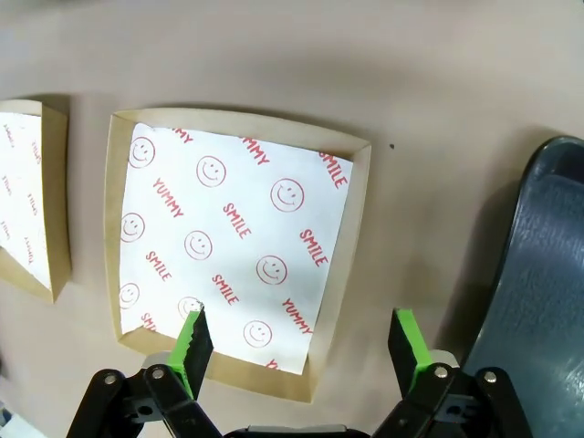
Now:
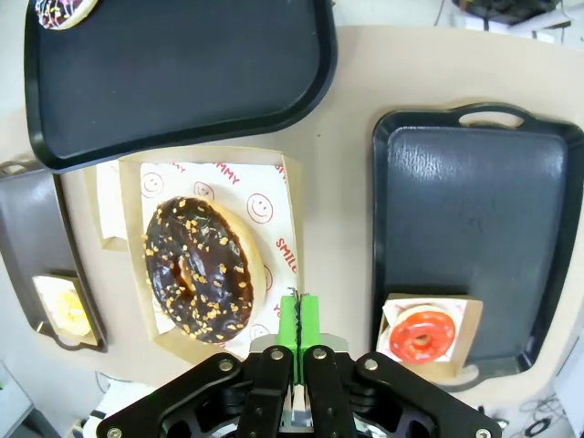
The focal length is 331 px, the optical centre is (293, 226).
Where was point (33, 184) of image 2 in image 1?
out of view
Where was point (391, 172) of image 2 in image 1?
[517, 259]
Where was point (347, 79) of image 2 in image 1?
[475, 45]
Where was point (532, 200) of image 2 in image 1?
out of view
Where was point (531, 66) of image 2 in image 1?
out of view
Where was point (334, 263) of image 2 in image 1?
[349, 400]
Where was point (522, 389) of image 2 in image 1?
out of view
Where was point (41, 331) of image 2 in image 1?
out of view
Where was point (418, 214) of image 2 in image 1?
[527, 344]
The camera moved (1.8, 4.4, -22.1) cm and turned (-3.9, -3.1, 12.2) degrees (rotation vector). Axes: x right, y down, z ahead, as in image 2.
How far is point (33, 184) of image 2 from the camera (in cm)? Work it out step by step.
Match in image 1: out of view, so can't triangulate
Depth ~ 46.9 cm
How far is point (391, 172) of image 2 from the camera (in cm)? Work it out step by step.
Match in image 1: (517, 259)
Lens distortion: too large to triangulate
Depth ~ 36.7 cm
